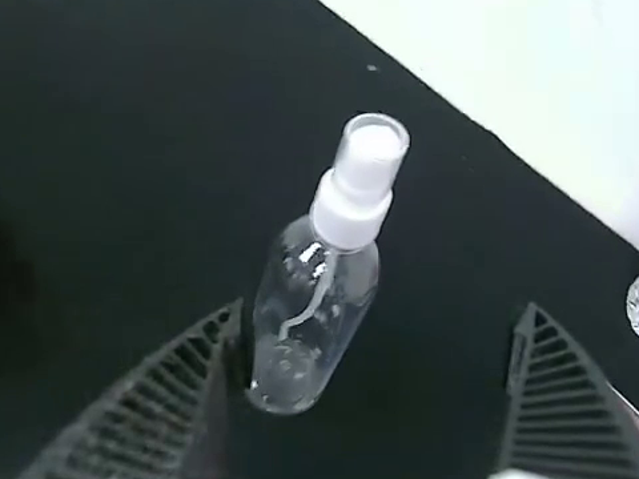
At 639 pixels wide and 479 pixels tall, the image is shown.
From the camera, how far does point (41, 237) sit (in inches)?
10.81

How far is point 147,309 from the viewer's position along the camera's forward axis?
26.3cm

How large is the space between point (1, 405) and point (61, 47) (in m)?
0.219

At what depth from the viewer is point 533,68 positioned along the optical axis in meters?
0.404

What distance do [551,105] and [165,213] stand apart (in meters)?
0.268

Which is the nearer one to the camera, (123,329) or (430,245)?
(123,329)

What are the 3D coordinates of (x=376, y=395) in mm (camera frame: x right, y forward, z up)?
(24, 263, -67)

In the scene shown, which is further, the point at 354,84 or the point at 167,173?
the point at 354,84

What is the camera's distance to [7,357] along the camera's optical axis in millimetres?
239

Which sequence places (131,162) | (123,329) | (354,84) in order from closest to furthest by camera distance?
(123,329) < (131,162) < (354,84)

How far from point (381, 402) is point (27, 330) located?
0.151 meters

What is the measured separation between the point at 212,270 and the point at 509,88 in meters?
0.260

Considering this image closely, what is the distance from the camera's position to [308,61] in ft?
1.309

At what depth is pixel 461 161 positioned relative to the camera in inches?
14.74

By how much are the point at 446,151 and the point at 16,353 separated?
262 millimetres

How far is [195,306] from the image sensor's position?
268 mm

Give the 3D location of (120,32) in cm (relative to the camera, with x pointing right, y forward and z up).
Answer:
(-12.6, 37.4, 13.1)

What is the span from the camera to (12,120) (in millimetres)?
310

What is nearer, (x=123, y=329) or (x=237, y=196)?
(x=123, y=329)

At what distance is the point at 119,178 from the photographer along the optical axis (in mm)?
304

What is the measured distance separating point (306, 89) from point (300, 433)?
0.219 m

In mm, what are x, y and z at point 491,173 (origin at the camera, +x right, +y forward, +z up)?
(107, 374, 41)

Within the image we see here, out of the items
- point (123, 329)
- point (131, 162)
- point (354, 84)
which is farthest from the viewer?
point (354, 84)
